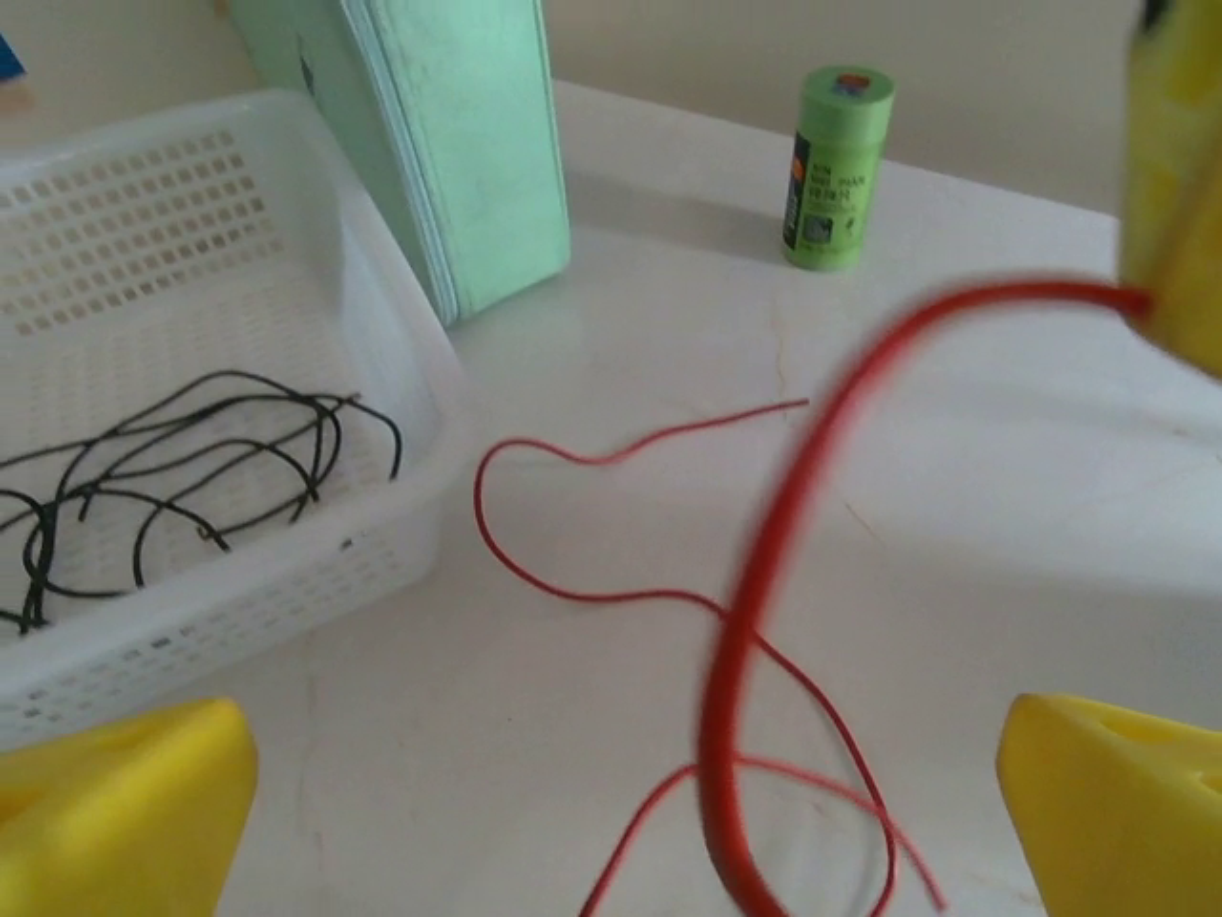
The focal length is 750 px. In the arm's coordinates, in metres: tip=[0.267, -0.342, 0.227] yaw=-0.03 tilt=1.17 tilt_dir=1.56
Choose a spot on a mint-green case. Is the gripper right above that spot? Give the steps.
Mint-green case: at (430, 90)
Spot straight below the gripper: below the picture
Gap right in the picture ≈ -0.086 m
Gap up in the picture ≈ 0.312 m
Picture right, in the arm's axes = (cos(yaw), sin(yaw)) = (cos(-0.03), sin(-0.03)) = (1.000, -0.030)
Picture up, in the arm's axes = (-sin(yaw), cos(yaw)) = (0.030, 1.000)
Move = gap right × picture right + gap up × picture up = -0.086 × (1.000, -0.030) + 0.312 × (0.030, 1.000) = (-0.077, 0.315) m
Target = tip + move = (0.267, -0.342) + (-0.077, 0.315) = (0.190, -0.027) m
Distance to move = √((-0.077)² + 0.315²) = 0.324 m
Lined up (within 0.02 m)? 0.324 ≥ 0.02, so no
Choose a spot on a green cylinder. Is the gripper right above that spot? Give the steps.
Green cylinder: at (846, 100)
Spot straight below the gripper: below the picture
Gap right in the picture ≈ 0.118 m
Gap up in the picture ≈ 0.371 m
Picture right, in the arm's axes = (cos(yaw), sin(yaw)) = (cos(-0.03), sin(-0.03)) = (1.000, -0.030)
Picture up, in the arm's axes = (-sin(yaw), cos(yaw)) = (0.030, 1.000)
Move = gap right × picture right + gap up × picture up = 0.118 × (1.000, -0.030) + 0.371 × (0.030, 1.000) = (0.129, 0.367) m
Target = tip + move = (0.267, -0.342) + (0.129, 0.367) = (0.396, 0.025) m
Distance to move = √(0.129² + 0.367²) = 0.389 m
Lined up (within 0.02 m)? 0.389 ≥ 0.02, so no
